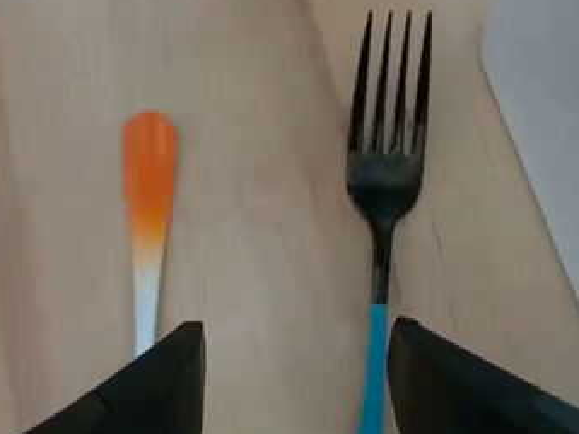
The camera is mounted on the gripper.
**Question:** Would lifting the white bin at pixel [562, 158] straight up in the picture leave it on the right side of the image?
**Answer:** yes

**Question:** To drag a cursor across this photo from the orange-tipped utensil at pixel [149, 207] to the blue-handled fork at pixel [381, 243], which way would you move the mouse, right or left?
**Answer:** right

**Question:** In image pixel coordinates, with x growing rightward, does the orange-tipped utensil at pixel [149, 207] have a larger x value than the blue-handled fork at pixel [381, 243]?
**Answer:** no

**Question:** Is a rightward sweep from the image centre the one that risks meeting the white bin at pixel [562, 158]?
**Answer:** yes

